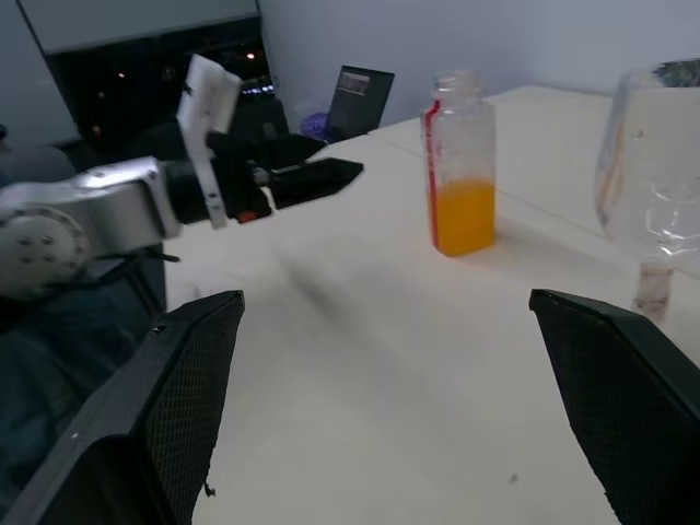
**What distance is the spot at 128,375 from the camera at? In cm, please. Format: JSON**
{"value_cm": 6.4}

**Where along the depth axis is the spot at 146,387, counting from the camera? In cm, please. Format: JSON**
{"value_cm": 6.1}

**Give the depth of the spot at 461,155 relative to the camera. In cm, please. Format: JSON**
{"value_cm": 35.6}

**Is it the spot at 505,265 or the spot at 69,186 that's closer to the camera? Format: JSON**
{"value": "spot at 69,186"}

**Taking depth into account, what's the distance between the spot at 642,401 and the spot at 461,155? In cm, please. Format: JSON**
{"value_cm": 31.6}

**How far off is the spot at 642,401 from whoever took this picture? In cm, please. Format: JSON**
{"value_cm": 6.5}

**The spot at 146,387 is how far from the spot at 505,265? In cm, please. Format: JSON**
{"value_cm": 35.8}

